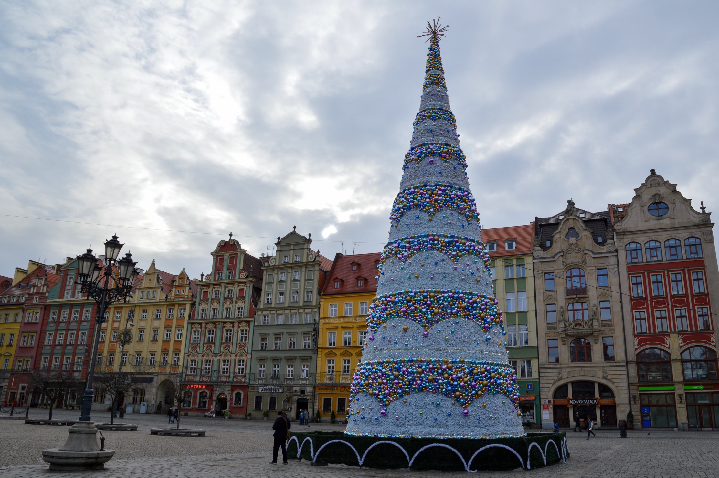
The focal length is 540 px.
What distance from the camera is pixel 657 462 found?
15219mm

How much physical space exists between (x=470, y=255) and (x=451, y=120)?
14.2ft

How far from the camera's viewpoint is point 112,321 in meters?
58.3

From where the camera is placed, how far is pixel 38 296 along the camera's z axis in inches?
2463

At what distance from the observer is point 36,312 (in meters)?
61.9

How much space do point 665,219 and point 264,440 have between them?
32362 mm

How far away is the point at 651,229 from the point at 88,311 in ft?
181

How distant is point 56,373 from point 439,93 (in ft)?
186

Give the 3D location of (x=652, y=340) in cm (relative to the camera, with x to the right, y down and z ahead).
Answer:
(2037, 707, 3781)

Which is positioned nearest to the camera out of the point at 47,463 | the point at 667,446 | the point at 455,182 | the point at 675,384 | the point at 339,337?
the point at 47,463

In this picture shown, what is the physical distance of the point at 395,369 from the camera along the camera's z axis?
1362 centimetres

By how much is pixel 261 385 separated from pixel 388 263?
1431 inches

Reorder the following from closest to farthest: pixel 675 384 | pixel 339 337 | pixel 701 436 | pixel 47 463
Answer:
pixel 47 463 → pixel 701 436 → pixel 675 384 → pixel 339 337

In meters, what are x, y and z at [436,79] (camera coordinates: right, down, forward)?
(2.40, -4.99, 17.00)

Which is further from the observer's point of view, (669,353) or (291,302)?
(291,302)

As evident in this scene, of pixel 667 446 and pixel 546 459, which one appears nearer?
pixel 546 459

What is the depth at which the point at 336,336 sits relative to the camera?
47031 millimetres

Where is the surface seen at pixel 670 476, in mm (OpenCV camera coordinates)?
(6940, 5301, 12172)

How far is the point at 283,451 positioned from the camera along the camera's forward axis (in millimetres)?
13883

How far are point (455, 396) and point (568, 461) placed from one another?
493cm

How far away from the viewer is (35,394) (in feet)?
188

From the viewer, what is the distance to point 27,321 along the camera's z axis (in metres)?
62.1

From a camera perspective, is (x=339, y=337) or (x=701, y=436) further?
(x=339, y=337)
